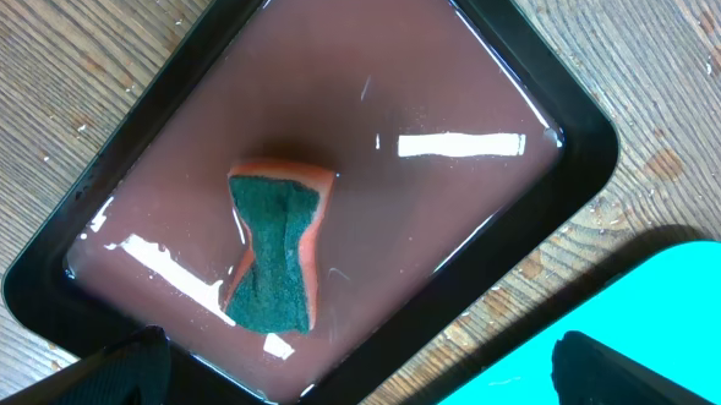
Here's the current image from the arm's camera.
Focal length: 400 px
Relative to the camera, pixel (342, 137) sits at a depth of twenty-two centimetres.
The range from the camera to pixel (66, 159) is twenty-two centimetres.
The distance from the camera to pixel (426, 362) is twenty-seven centimetres.
Pixel (342, 137) and pixel (66, 159) are fifteen centimetres apart.
Pixel (27, 120) sits twenty-one centimetres from the camera.
The direct distance between pixel (426, 362) and pixel (220, 186) works out to eighteen centimetres.
